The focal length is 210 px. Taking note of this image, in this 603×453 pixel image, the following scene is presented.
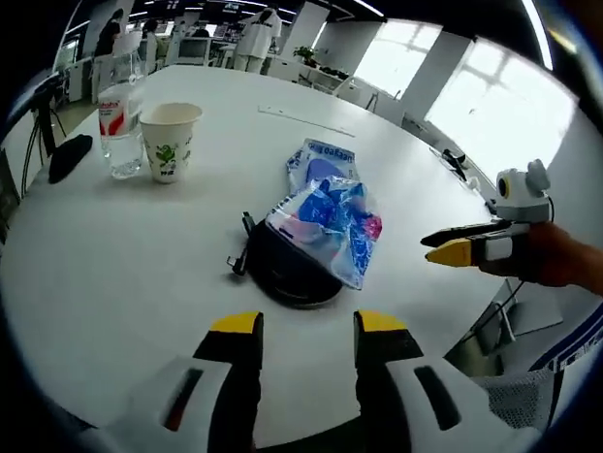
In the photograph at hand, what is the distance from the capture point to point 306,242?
6.29 inches

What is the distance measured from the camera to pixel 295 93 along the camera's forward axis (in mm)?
679

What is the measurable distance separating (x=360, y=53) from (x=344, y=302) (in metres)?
5.19

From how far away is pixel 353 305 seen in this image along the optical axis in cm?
19.5

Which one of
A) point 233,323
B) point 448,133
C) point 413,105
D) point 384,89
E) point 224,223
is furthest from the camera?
point 384,89

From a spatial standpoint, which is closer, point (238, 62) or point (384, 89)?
point (238, 62)

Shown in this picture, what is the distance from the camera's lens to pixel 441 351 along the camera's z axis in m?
0.18

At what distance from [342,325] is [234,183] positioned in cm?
20.4

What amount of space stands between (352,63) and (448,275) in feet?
16.79

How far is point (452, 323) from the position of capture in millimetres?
221

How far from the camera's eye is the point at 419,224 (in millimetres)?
357

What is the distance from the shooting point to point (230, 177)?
24.9 cm

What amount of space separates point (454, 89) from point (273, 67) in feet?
8.44

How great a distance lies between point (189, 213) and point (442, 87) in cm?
327.8

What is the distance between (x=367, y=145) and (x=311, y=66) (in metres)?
3.23

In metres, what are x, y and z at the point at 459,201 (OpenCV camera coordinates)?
(0.635, -0.101, 0.645)

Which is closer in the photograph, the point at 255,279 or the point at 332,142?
the point at 255,279

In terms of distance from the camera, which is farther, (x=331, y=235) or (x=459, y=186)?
(x=459, y=186)

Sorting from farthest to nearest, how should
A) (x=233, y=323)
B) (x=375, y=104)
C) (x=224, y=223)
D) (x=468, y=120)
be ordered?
(x=468, y=120) > (x=375, y=104) > (x=224, y=223) > (x=233, y=323)

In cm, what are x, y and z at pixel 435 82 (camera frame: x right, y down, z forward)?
(191.4, -207.5, 192.3)

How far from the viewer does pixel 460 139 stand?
1.82m

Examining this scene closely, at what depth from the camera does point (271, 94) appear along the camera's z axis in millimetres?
574

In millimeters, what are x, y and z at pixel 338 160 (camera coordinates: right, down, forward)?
(68, -122, 361)
